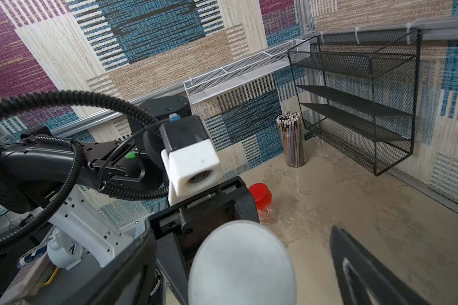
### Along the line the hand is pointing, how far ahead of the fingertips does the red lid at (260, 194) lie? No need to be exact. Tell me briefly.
The red lid at (260, 194): 0.34 metres.

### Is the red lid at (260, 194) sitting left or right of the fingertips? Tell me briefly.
Looks like right.

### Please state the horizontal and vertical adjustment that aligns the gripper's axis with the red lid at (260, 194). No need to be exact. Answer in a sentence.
It's 0.04 metres to the right and 0.29 metres down in the gripper's frame.

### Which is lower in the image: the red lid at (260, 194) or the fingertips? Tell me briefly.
The fingertips are lower in the image.

